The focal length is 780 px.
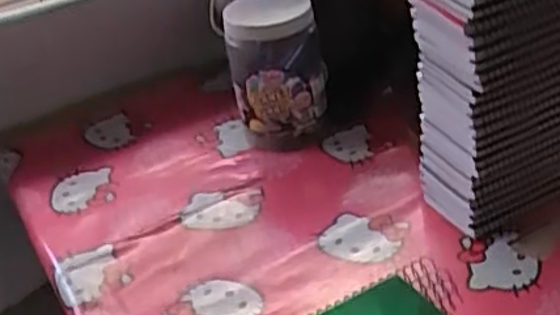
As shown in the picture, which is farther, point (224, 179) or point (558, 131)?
point (224, 179)

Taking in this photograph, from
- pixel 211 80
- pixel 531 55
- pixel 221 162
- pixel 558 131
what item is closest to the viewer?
pixel 531 55

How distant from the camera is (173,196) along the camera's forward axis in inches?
34.20

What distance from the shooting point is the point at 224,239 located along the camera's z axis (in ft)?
2.596

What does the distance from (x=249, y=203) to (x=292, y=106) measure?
119mm

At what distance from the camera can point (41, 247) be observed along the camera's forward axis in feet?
2.625

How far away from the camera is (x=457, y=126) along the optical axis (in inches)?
26.49

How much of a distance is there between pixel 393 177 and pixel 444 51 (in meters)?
0.209

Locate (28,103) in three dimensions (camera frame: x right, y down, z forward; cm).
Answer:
(-32.4, -6.9, 104.7)

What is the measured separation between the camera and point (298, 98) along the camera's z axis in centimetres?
86.0

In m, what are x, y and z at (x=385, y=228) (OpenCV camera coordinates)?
(0.102, 0.068, 0.752)

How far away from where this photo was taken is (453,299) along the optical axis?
50.6 centimetres

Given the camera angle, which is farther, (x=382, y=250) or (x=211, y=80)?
(x=211, y=80)

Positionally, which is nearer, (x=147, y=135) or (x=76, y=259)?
(x=76, y=259)

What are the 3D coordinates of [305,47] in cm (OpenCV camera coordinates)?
(2.9, -12.2, 87.4)

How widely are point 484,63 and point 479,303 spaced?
205 millimetres

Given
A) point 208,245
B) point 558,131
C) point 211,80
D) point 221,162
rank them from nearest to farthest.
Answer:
point 558,131, point 208,245, point 221,162, point 211,80

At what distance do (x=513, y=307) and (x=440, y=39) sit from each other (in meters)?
0.234

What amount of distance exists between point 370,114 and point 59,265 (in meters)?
0.378

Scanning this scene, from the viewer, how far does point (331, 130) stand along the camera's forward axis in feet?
2.961

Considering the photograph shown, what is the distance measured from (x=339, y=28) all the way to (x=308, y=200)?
212 millimetres

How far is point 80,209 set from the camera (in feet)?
2.793

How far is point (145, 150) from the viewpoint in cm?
92.5
